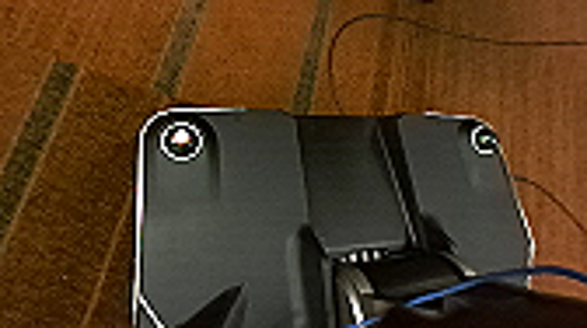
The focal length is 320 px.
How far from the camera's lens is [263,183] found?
1.471 feet

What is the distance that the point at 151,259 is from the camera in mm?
395

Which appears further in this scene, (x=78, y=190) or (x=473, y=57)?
(x=473, y=57)

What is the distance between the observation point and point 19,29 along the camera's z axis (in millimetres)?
661

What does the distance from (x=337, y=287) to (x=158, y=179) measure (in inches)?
10.30

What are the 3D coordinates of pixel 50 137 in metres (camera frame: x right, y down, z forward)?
(-0.492, -0.054, 0.643)

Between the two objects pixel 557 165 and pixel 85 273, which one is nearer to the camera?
pixel 85 273

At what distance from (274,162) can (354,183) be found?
0.145 m

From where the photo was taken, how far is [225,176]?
1.433 ft

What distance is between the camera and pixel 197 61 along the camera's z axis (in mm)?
763

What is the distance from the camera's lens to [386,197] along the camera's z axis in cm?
52.9

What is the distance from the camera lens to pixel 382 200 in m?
0.525

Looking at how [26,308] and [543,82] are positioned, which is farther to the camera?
[543,82]

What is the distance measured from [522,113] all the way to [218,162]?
1.088m

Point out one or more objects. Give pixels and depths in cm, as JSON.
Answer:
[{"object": "brown wooden floor", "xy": [78, 106], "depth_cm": 66.7}]

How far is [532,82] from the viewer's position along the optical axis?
1.086 meters

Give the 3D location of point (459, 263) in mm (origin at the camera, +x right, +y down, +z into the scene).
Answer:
(212, 127, 406)

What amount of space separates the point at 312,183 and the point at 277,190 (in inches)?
2.87
